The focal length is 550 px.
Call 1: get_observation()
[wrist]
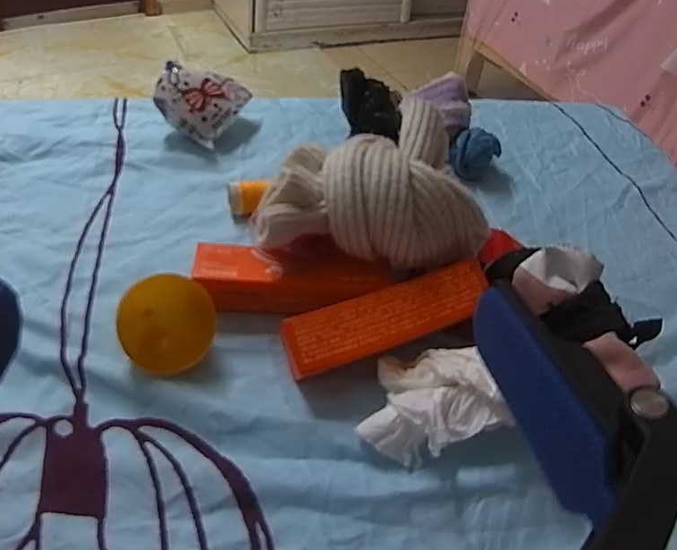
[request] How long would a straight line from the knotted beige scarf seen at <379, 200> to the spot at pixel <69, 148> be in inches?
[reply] Roughly 8.6 in in a straight line.
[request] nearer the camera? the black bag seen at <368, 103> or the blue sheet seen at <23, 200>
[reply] The blue sheet is nearer the lens.
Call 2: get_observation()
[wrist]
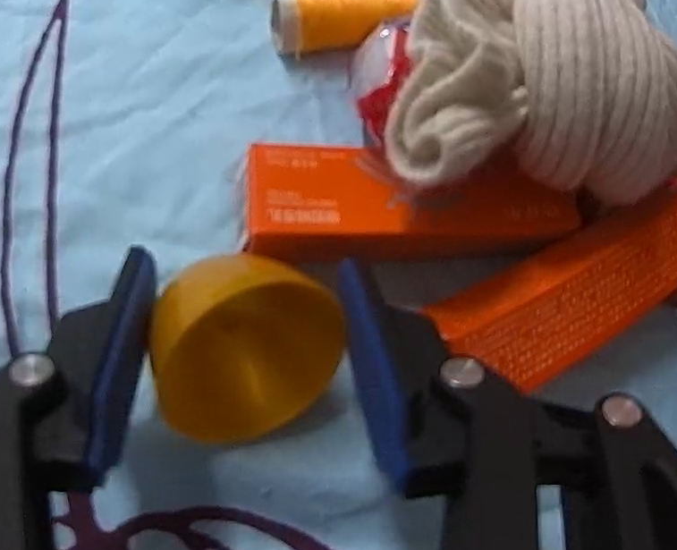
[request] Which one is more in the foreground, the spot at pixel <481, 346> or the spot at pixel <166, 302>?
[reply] Should be the spot at pixel <166, 302>.
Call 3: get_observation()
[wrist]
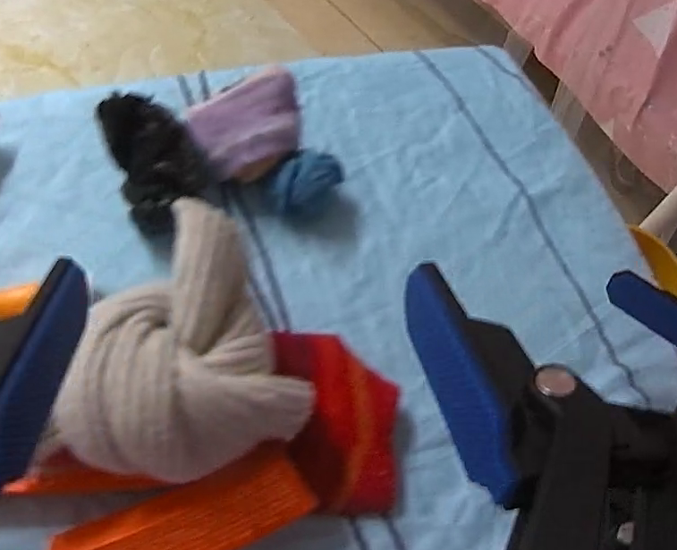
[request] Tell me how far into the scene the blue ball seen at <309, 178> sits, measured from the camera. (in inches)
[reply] 9.9 in or so.
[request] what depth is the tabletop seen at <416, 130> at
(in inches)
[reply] Looks like 12.6 in.
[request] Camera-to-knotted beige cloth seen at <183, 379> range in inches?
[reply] The depth is 5.9 in.
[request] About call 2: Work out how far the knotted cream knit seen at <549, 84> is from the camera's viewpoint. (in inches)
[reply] The camera is 4.1 in from the knotted cream knit seen at <549, 84>.
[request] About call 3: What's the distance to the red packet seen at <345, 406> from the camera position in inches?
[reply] The camera is 8.5 in from the red packet seen at <345, 406>.
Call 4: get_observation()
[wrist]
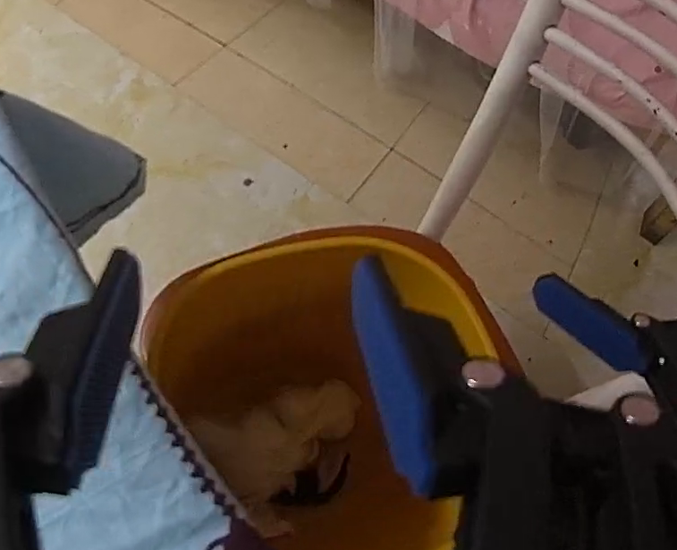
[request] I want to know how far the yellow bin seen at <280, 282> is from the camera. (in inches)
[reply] I'd estimate 15.0 in.
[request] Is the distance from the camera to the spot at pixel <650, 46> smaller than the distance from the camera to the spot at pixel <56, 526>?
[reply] No.
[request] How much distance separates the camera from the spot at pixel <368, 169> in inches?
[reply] Depth: 47.1 in.
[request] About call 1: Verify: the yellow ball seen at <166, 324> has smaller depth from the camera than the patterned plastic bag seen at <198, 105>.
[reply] Yes.
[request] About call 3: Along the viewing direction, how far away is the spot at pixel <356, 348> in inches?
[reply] That's 9.8 in.
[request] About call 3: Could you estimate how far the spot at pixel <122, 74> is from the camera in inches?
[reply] The spot at pixel <122, 74> sits about 48.8 in away.
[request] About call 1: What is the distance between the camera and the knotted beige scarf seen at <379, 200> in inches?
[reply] Approximately 8.9 in.
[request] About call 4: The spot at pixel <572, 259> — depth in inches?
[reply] That's 46.6 in.
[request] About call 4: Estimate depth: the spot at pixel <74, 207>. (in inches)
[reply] Around 14.8 in.
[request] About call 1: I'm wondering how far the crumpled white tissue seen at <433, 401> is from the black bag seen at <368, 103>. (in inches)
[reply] Close to 7.8 in.
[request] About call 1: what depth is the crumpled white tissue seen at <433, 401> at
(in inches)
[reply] Its depth is about 8.2 in.
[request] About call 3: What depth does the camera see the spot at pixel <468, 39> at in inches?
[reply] The depth is 63.5 in.
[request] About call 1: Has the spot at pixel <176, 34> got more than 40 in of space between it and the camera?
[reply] Yes.
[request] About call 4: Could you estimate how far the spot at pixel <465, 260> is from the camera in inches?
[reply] Looks like 44.9 in.
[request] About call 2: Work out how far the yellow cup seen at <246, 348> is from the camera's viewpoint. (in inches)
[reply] About 4.3 in from the camera.
